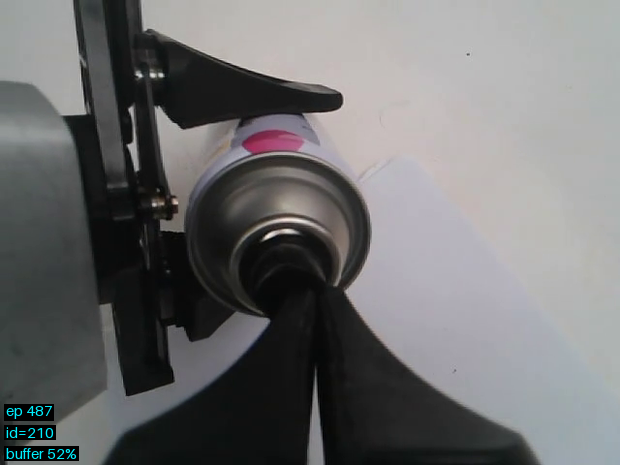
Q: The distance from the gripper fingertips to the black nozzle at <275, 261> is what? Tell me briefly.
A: 2.8 cm from the fingertips.
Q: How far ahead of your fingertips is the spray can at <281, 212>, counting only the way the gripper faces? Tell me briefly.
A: Still 3.4 cm.
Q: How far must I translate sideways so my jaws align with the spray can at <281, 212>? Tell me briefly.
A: About 1.0 cm left.
